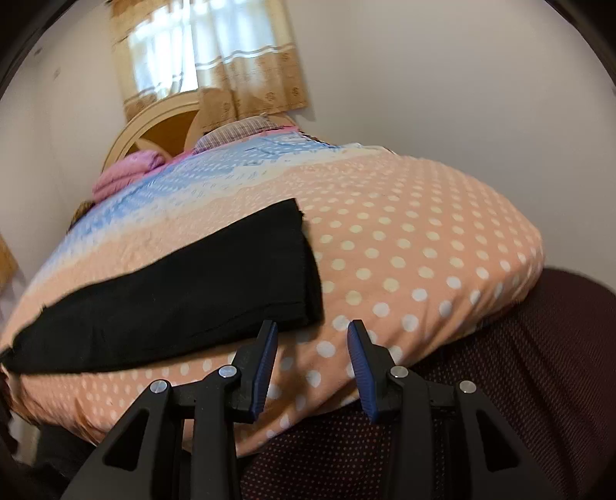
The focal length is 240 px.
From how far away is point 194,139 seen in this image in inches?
61.01

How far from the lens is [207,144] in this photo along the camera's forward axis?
1355mm

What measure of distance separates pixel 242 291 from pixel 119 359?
6.52 inches

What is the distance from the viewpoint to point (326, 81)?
1.551 meters

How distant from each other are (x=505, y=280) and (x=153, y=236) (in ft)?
1.690

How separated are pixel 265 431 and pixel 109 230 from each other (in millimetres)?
762

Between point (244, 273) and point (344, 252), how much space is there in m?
0.076

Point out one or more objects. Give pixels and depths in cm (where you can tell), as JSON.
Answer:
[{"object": "pants", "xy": [185, 292], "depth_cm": 18.2}, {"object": "dark maroon dotted fabric", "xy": [520, 385]}]

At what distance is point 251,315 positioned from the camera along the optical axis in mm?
145

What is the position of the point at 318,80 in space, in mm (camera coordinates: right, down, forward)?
(74, -1544, 1540)

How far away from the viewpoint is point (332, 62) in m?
1.444

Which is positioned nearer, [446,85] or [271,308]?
[271,308]

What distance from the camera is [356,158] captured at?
43.0 centimetres

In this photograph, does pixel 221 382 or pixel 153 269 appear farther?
pixel 153 269

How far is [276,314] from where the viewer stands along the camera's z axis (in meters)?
0.139

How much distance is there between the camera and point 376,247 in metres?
0.172

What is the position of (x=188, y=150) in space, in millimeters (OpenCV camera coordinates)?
(-997, -936, 1582)

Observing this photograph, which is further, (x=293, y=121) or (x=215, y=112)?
(x=293, y=121)
